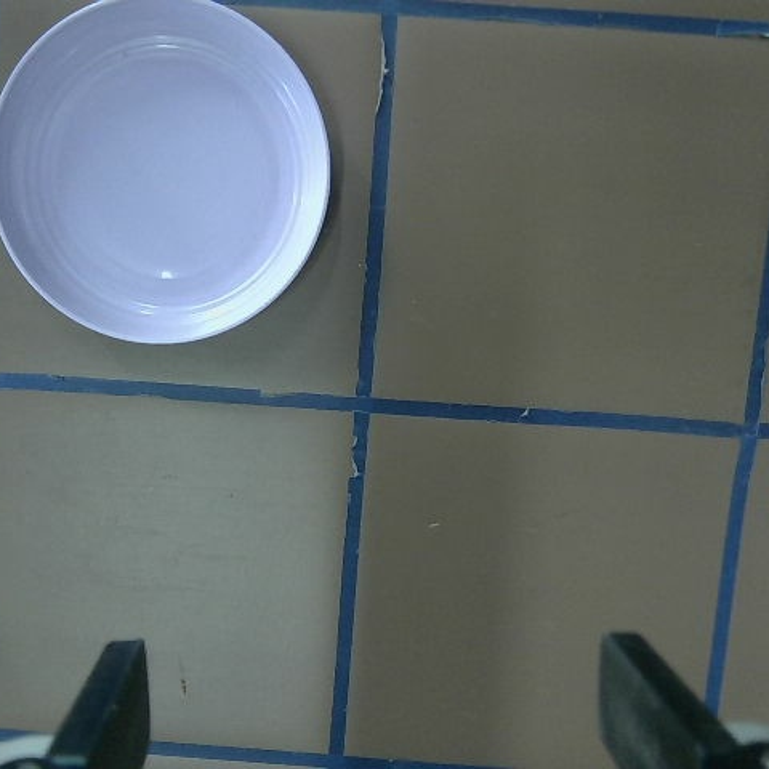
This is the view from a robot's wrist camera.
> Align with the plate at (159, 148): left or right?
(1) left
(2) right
(1) left
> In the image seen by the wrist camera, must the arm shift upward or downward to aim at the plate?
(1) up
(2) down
(1) up
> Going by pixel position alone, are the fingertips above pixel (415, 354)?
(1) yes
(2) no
(2) no
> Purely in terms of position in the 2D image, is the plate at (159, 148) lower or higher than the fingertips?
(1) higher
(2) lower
(1) higher
